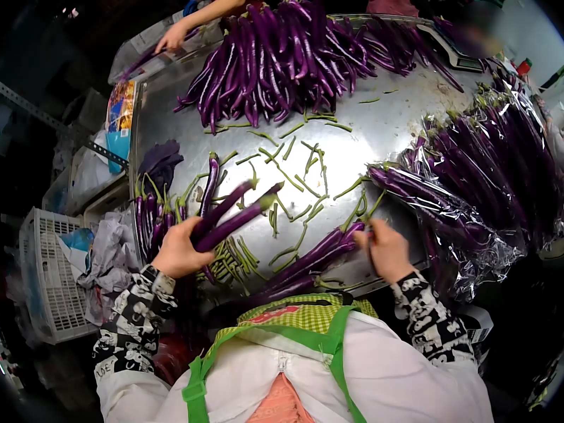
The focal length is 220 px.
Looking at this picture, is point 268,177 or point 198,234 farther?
point 268,177

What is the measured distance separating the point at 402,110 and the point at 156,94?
101.2cm

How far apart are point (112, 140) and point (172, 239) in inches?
33.21

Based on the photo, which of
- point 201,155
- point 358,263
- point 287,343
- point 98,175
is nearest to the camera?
point 287,343

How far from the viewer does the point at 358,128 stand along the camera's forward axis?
592 millimetres

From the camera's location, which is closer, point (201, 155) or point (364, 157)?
point (364, 157)

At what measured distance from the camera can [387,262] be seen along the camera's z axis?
0.353 m

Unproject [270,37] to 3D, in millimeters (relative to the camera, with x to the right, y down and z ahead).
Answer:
(-31, -510, 482)

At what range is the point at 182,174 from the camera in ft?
2.090

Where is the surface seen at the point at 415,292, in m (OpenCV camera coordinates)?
(0.235, 0.140, 0.307)

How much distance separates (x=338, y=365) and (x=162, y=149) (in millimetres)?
740

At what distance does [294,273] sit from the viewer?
1.628 ft

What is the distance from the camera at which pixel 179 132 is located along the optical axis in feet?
2.219

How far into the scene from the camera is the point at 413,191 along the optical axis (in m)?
0.433

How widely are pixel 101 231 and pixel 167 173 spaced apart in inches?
16.18

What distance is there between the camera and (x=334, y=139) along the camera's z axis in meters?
0.590

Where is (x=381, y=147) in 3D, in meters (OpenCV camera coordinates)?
(0.297, -0.191, 0.578)

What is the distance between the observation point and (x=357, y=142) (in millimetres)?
585

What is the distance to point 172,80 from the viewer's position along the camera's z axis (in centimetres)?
77.8

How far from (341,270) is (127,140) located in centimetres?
101.6

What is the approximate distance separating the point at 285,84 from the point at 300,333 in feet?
1.956

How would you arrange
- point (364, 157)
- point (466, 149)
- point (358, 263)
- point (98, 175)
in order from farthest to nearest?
1. point (98, 175)
2. point (364, 157)
3. point (358, 263)
4. point (466, 149)

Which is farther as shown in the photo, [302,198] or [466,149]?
[302,198]
